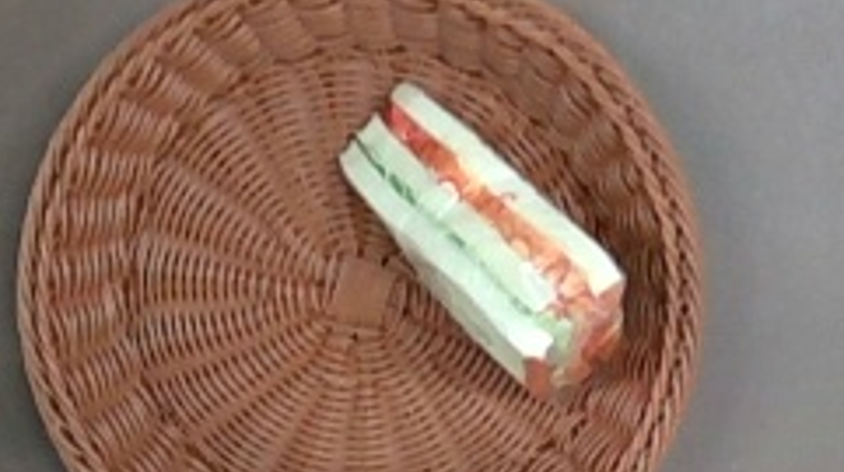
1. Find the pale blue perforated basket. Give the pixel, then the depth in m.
No pale blue perforated basket in view.
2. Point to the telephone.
No telephone in view.
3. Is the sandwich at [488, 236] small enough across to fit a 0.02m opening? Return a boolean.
False
